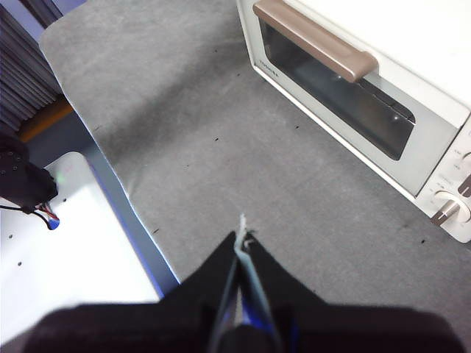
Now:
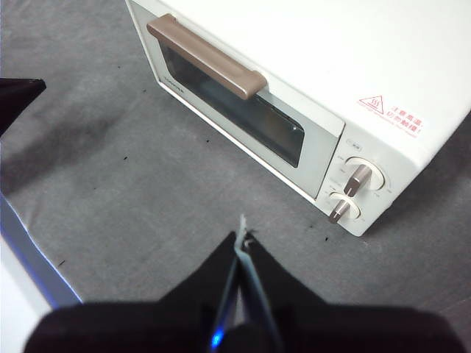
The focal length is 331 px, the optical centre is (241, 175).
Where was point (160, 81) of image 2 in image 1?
[254, 64]
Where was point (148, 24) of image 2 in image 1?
[254, 5]
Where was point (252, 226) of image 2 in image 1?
[338, 218]
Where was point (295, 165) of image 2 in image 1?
[396, 158]
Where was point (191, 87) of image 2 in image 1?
[287, 70]
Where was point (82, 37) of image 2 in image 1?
[184, 22]
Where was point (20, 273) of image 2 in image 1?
[121, 235]
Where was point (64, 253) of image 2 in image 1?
[158, 222]
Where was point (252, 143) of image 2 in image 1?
[347, 131]
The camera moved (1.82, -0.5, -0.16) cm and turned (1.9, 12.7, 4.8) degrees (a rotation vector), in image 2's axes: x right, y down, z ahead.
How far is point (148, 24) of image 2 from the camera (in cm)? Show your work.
In image 1: (254, 5)
Lens distortion: small
Without the rotation = (254, 5) rotated by (-1.9, -12.7, -4.8) degrees = (166, 18)
Shift in x = 166 - 148 = 18 px
Pixels from centre = 166 - 241 = -75 px
Depth = (focal length * move right - pixels from centre * move ahead) / shift = (331 * 1.82 - (-75) * (-0.16)) / 18 = (602.42 - 12) / 18 = 590.42 / 18 = 32.8 cm
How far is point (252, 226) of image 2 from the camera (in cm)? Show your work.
In image 1: (338, 218)
Lens distortion: small
Without the rotation = (338, 218) rotated by (-1.9, -12.7, -4.8) degrees = (266, 222)
Shift in x = 266 - 252 = 14 px
Pixels from centre = 266 - 241 = 25 px
Depth = (focal length * move right - pixels from centre * move ahead) / shift = (331 * 1.82 - 25 * (-0.16)) / 14 = (602.42 - (-4)) / 14 = 606.42 / 14 = 43.3 cm
